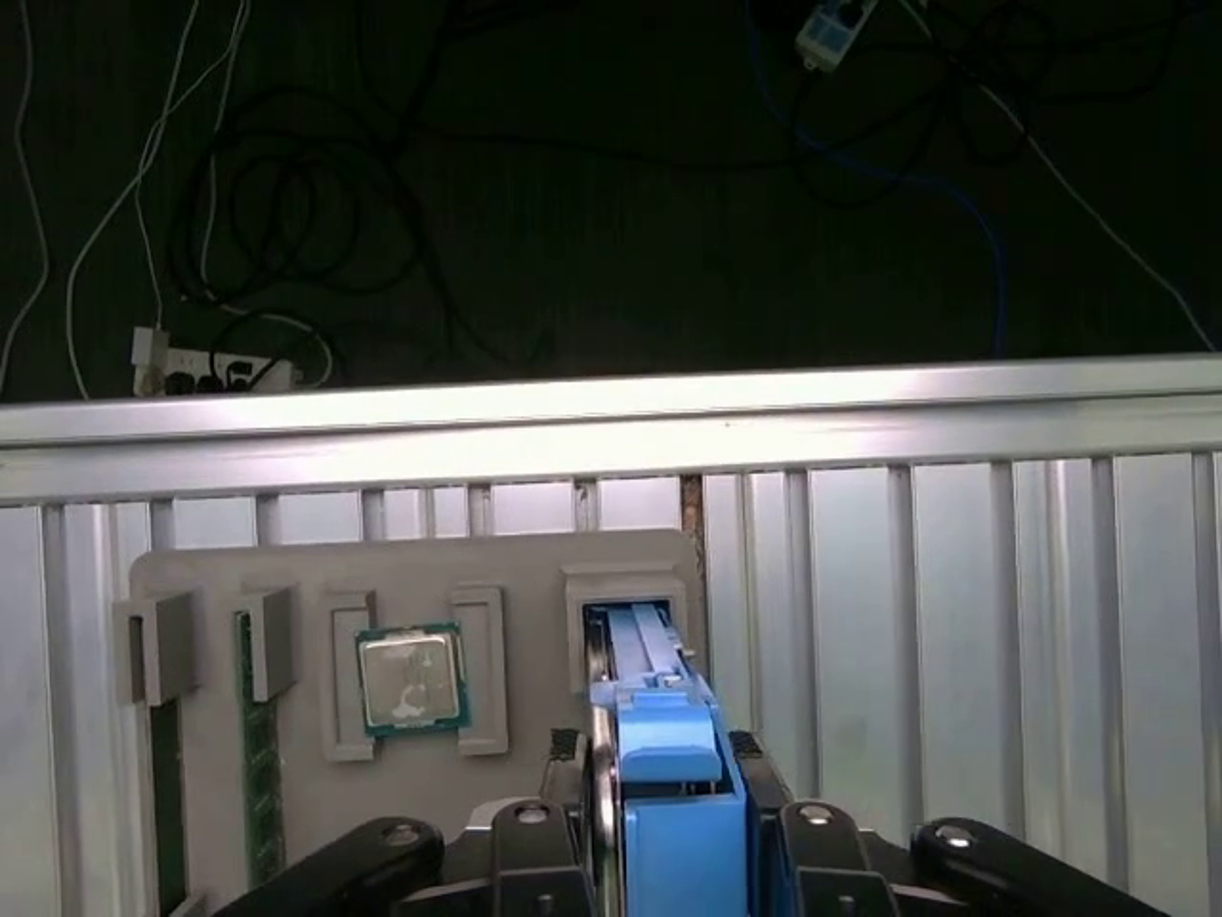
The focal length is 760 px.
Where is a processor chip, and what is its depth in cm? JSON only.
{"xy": [411, 681], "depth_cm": 26.0}
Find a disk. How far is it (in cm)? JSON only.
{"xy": [608, 822], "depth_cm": 13.0}
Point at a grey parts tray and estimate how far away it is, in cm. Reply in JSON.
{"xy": [518, 562], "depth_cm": 27.3}
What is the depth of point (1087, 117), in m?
1.131
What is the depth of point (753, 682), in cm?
28.3
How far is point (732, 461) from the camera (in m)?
0.283
